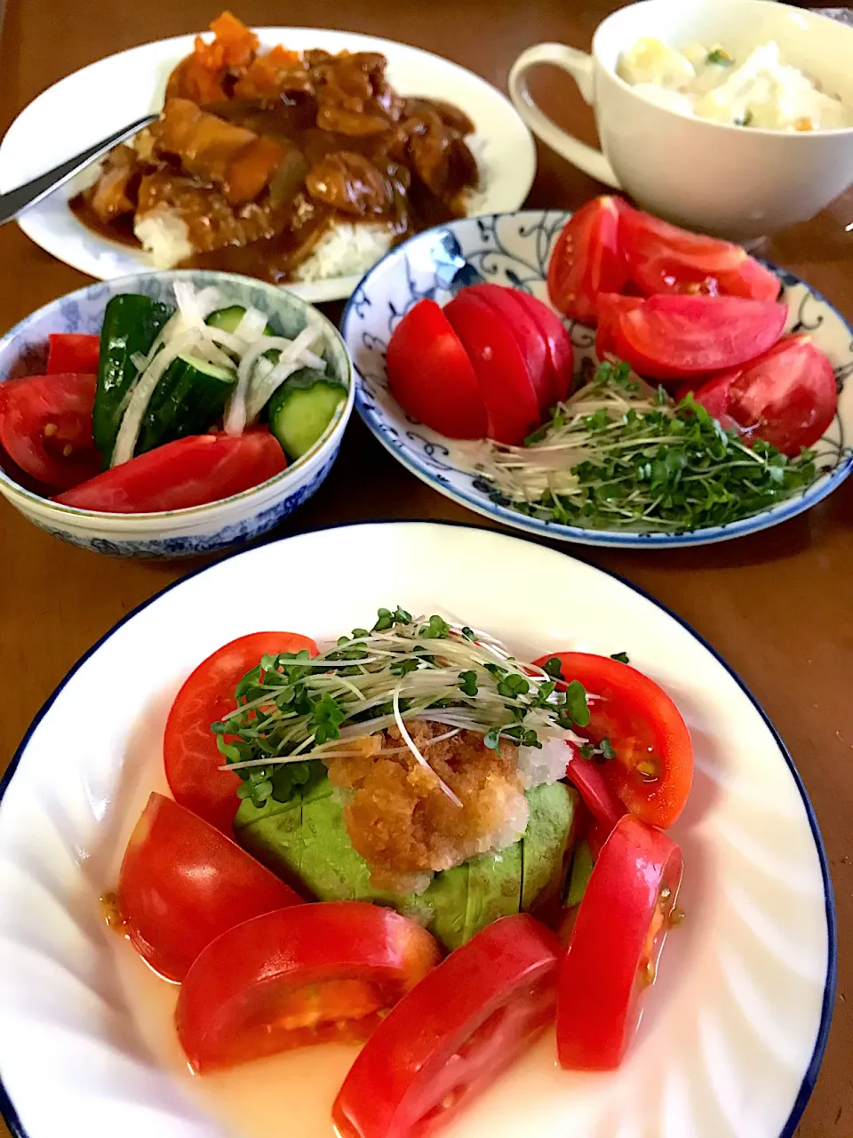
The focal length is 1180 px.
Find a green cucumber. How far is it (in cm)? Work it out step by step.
Position in the image: (117, 361)
Endpoints: (104, 463), (138, 295)
Span in pixels = sqrt((138 - 104)^2 + (463 - 295)^2) = 171 px
Physical span: about 5.9 cm
Depth = focal length * physical span / span in pixels = 1180 * 5.9 / 171 = 40.7 cm
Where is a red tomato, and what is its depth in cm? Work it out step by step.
Position in the image: (298, 981)
Endpoints: (178, 1024), (430, 935)
Span in pixels = sqrt((430 - 178)^2 + (1024 - 935)^2) = 267 px
Physical span: about 7.1 cm
Depth = focal length * physical span / span in pixels = 1180 * 7.1 / 267 = 31.4 cm
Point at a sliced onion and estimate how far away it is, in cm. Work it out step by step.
Position in the image: (146, 394)
Endpoints: (109, 463), (187, 328)
Span in pixels = sqrt((187 - 109)^2 + (463 - 328)^2) = 156 px
Physical span: about 5.3 cm
Depth = focal length * physical span / span in pixels = 1180 * 5.3 / 156 = 40.1 cm
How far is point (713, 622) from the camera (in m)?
0.41
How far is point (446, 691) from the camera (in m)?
0.35
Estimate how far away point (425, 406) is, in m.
0.45
